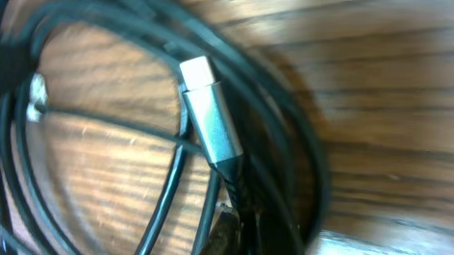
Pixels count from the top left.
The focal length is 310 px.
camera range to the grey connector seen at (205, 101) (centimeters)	8.1
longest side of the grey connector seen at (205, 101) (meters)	0.028
